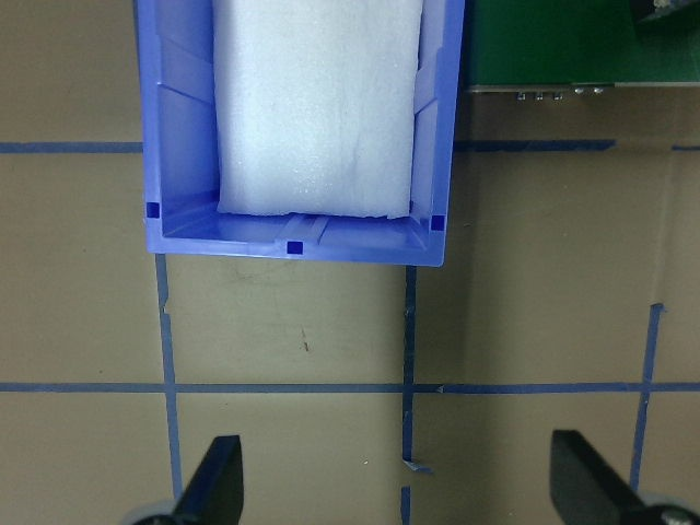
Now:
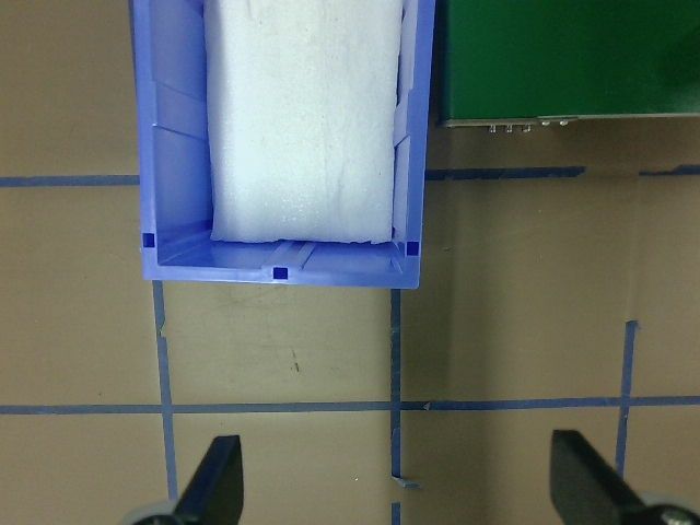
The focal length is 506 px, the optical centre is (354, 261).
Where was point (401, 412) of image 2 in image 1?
[414, 395]
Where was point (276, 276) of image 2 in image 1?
[290, 250]
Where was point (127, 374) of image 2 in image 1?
[129, 352]
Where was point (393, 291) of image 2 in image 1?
[408, 268]
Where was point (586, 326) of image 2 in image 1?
[609, 308]
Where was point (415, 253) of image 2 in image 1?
[440, 228]
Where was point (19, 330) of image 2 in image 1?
[15, 305]
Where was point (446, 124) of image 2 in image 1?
[472, 89]
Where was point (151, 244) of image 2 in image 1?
[155, 214]
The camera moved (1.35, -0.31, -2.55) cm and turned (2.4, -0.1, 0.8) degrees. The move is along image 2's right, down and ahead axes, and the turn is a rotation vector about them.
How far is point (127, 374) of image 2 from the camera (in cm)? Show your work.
Match in image 1: (129, 352)
Lens distortion: small
Corrected for the turn = (129, 352) rotated by (-2.4, 0.1, -0.8) degrees = (130, 377)
Parallax in x = 130 - 127 = 3 px, too small to triangulate
Depth ≈ 52.8 cm
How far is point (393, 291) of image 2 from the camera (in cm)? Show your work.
Match in image 1: (408, 268)
Lens distortion: small
Corrected for the turn = (408, 268) rotated by (-2.4, 0.1, -0.8) degrees = (409, 288)
Parallax in x = 409 - 393 = 16 px
Pixels from centre = 409 - 354 = 55 px
Depth = (focal length * move right - pixels from centre * move ahead) / parallax = (506 * 1.35 - 55 * (-2.55)) / 16 = (683.1 - (-140.25)) / 16 = 823.35 / 16 = 51.5 cm
